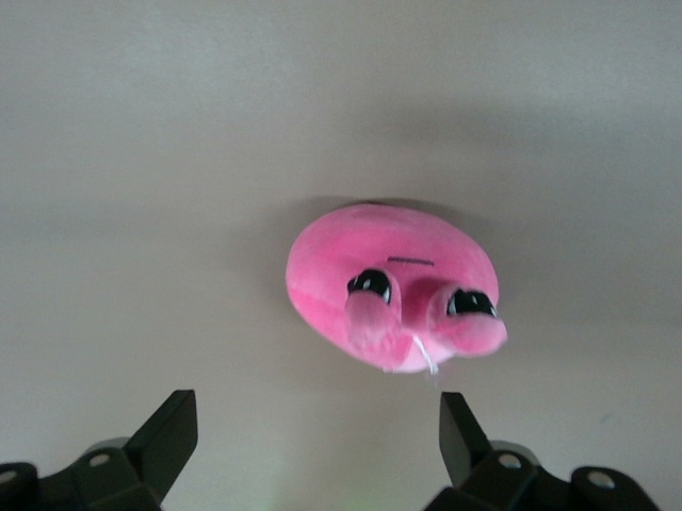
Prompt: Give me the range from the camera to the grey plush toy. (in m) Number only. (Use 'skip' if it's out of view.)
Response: skip

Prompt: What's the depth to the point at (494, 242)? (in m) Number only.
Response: 0.445

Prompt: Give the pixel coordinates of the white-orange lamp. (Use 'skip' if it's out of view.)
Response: skip

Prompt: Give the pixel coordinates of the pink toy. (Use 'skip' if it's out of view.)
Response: (393, 289)

